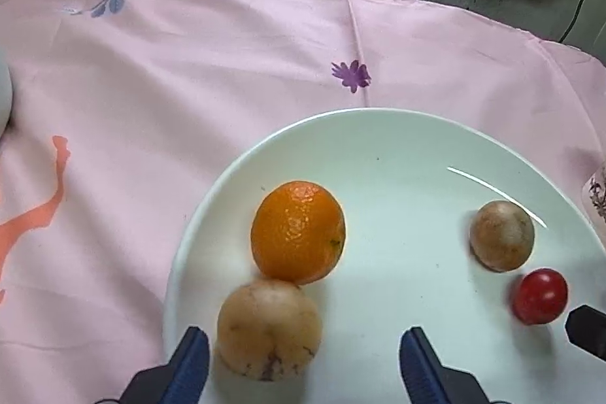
**Question:** Viewed in portrait after an anticlockwise quarter-turn, does the dark red tomato at pixel (540,295) lie toward the bottom or top?
**Answer:** Top

**Question:** If the tan mottled round fruit at pixel (268,330) were turned to face away from the dark red tomato at pixel (540,295), which way would it face in the image, right or left?
**Answer:** Left

